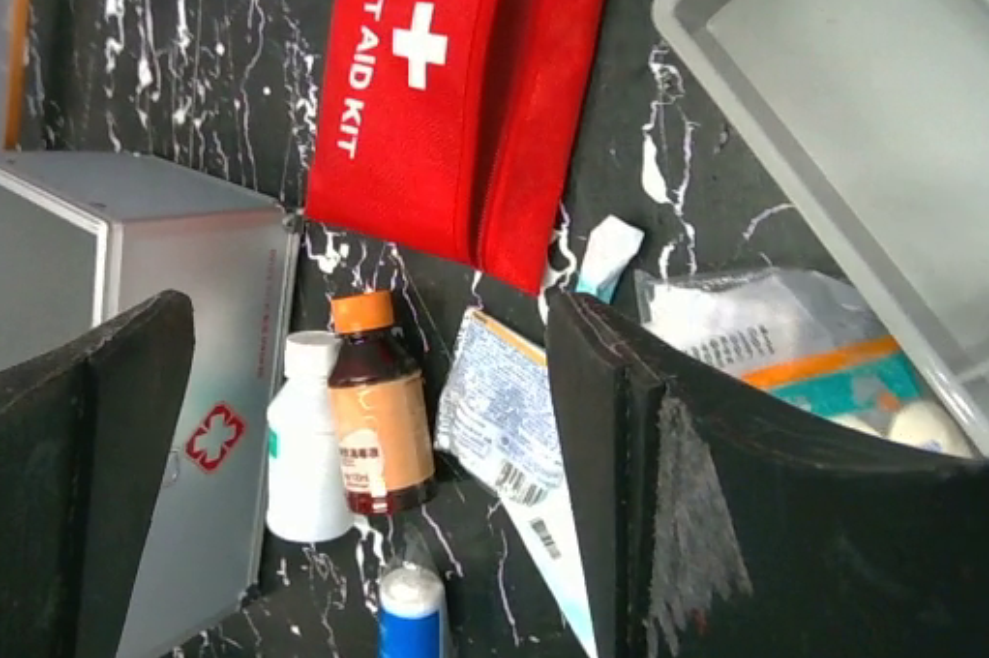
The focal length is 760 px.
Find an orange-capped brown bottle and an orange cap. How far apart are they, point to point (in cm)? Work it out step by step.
Orange-capped brown bottle: pixel (376, 384), depth ≈ 34.0 cm
Orange cap: pixel (359, 312), depth ≈ 35.1 cm
Gap across the image ≈ 3.2 cm
Depth gap = 35.1 - 34.0 = 1.1 cm
Total distance = sqrt(gap across the image^2 + depth gap^2) = sqrt(3.2^2 + 1.1^2) = 3.4 cm
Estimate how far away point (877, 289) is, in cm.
22.2
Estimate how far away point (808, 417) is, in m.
0.08
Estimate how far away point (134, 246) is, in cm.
33.3
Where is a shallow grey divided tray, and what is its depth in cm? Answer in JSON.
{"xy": [848, 18], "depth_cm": 24.9}
